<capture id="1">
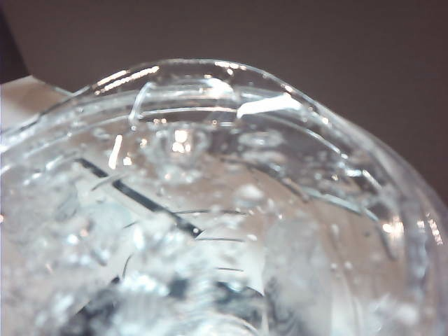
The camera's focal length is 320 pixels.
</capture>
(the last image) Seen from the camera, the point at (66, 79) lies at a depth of 71.9 centimetres.
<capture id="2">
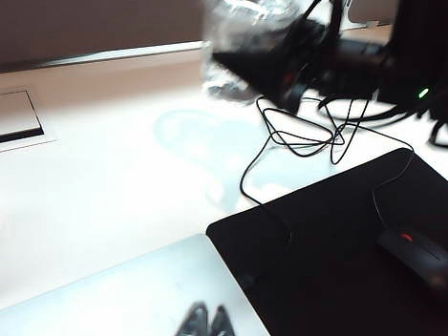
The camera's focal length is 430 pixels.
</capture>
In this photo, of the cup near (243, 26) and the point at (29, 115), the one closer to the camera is the cup near (243, 26).
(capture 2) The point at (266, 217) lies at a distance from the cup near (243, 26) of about 23.0 centimetres.
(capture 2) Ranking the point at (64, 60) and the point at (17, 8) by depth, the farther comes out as the point at (64, 60).
